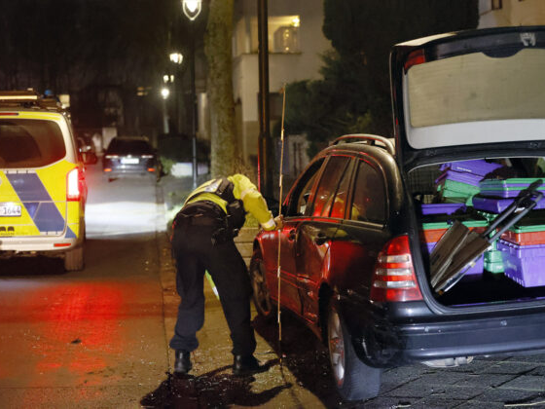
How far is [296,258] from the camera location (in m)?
6.60

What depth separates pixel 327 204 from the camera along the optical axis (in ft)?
20.6

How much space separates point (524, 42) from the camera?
5.23m

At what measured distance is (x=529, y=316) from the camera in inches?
203

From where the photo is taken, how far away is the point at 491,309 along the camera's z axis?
16.8ft

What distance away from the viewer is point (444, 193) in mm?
6665

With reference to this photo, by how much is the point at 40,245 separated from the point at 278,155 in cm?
301

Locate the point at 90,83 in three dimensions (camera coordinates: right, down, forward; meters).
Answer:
(-14.05, -9.38, 65.99)

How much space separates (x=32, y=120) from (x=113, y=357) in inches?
163

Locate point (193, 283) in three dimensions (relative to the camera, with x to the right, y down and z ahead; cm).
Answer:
(-59, 59, 630)

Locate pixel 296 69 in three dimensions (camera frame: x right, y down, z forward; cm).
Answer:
(85, -479, 3021)

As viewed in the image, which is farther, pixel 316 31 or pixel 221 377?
pixel 316 31

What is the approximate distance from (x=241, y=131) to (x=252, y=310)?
76.0 ft

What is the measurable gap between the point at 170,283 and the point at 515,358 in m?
4.74

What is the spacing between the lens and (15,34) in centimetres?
5570

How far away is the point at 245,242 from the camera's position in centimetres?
1196

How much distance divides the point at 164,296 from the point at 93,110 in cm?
6802

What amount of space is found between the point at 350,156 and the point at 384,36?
1734 centimetres

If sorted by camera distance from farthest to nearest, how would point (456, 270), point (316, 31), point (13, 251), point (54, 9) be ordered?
point (54, 9)
point (316, 31)
point (13, 251)
point (456, 270)

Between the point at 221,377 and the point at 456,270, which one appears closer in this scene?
the point at 456,270

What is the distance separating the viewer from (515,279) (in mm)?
5877

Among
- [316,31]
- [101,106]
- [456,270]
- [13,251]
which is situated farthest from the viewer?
[101,106]
